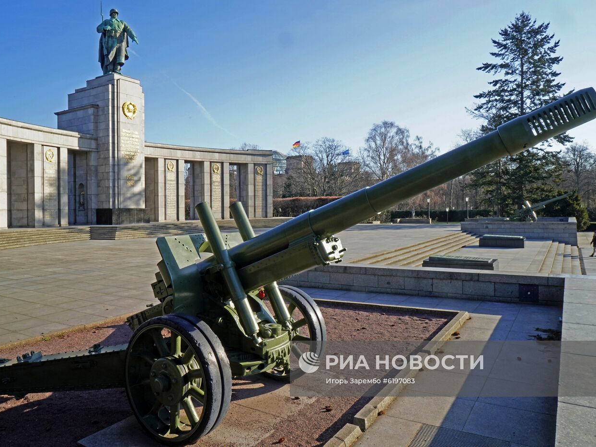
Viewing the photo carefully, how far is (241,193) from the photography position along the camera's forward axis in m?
41.4

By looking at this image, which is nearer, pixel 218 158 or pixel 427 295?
pixel 427 295

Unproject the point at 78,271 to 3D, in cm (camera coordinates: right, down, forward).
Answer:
(-641, 140, 1312)

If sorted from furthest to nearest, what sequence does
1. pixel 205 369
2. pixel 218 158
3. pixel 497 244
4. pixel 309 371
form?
pixel 218 158 > pixel 497 244 > pixel 309 371 > pixel 205 369

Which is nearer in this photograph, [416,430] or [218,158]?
[416,430]

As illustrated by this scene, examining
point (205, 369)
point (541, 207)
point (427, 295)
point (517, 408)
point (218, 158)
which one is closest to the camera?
point (205, 369)

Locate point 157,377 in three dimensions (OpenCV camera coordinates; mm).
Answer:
(-1129, 1239, 3615)

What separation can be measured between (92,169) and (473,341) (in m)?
30.2

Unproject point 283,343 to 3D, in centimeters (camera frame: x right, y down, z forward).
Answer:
(-14, 116, 437)

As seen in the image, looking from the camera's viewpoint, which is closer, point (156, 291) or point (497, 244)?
point (156, 291)

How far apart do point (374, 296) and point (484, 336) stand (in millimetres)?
3317

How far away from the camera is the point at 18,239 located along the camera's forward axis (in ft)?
71.8

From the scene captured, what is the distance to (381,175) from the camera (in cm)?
5874

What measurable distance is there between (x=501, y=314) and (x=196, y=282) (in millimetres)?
5809

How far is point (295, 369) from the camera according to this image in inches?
200

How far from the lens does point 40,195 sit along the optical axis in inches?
1077

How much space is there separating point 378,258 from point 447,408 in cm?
964

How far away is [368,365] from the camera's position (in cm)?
548

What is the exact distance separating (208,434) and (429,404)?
2.03m

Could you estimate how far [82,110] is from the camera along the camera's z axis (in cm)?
3122

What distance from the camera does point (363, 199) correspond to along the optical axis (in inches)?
147

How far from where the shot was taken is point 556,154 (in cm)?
3771

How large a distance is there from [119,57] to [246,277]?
1281 inches
